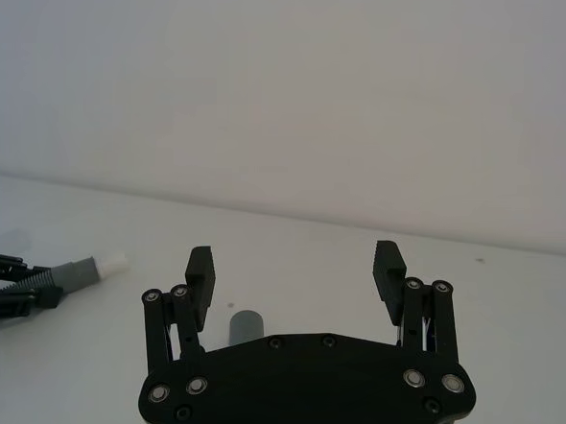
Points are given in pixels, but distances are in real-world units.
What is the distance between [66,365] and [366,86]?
40.7 centimetres

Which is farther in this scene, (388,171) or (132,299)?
(388,171)

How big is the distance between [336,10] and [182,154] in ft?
0.905

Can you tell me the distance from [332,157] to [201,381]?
407 millimetres

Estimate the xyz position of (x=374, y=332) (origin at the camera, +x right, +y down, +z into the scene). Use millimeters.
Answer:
(85, 112, 349)

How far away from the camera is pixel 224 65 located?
45.7 cm

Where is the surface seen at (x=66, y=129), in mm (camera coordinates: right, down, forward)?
(-324, -124, 557)

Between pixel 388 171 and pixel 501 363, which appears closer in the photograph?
pixel 501 363

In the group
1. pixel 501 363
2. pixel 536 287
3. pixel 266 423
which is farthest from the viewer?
pixel 536 287

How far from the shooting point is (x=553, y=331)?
36.6cm

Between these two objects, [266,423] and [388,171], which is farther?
[388,171]

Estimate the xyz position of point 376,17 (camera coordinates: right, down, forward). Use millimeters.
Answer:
(99, -205, 396)

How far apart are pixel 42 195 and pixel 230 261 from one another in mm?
325

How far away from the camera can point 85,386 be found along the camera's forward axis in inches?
11.51

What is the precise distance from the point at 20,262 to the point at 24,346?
0.086m

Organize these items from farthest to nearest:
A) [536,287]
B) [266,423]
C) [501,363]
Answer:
1. [536,287]
2. [501,363]
3. [266,423]

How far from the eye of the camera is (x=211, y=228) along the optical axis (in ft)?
1.602

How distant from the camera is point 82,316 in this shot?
1.163ft

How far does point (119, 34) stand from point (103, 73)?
61 millimetres

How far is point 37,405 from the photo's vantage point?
10.99 inches

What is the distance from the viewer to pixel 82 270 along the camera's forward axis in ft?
1.255

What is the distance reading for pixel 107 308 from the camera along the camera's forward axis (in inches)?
14.34

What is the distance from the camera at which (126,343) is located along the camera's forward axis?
1.076 ft
